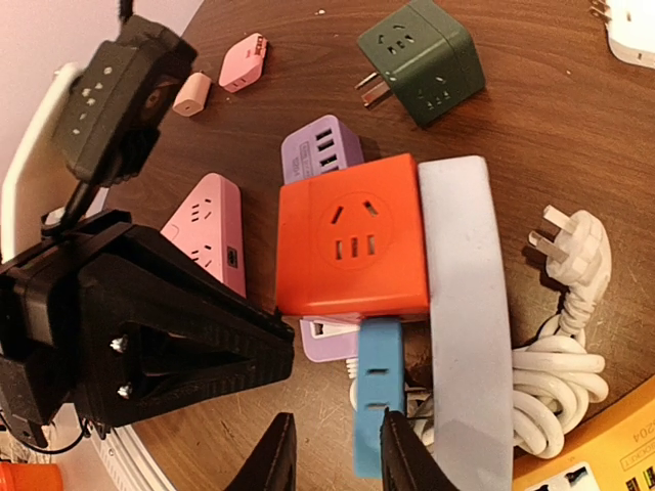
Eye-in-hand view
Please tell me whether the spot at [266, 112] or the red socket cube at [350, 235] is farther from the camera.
spot at [266, 112]

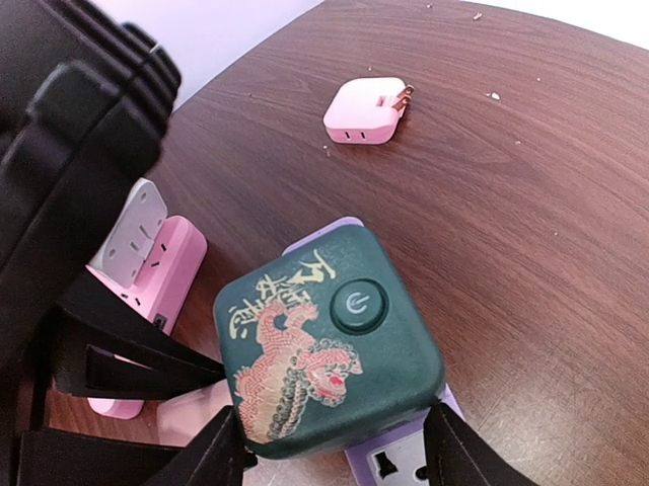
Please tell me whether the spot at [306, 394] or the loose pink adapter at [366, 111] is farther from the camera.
loose pink adapter at [366, 111]

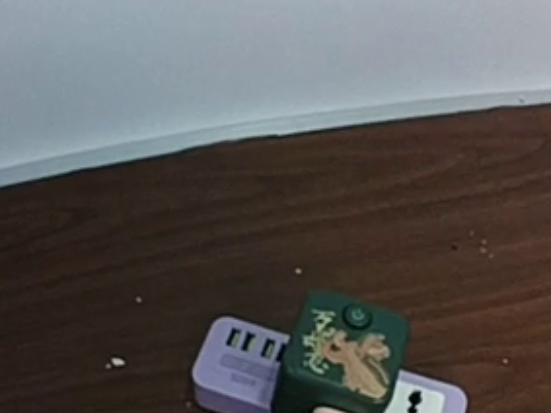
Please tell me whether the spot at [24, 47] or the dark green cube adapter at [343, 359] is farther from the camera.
spot at [24, 47]

